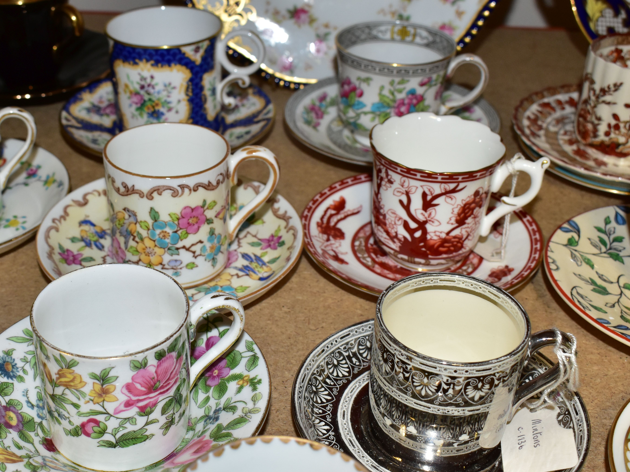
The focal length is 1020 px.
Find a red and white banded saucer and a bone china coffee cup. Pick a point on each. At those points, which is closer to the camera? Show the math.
Red and white banded saucer: at (379, 271), depth ≈ 48.5 cm
Bone china coffee cup: at (121, 361), depth ≈ 35.1 cm
Compare the depths: 35.1 < 48.5
Closer: bone china coffee cup
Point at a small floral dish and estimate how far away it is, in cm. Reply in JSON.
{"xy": [32, 448], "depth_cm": 38.3}
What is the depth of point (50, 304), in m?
0.385
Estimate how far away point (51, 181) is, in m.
0.549
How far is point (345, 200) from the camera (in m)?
0.529
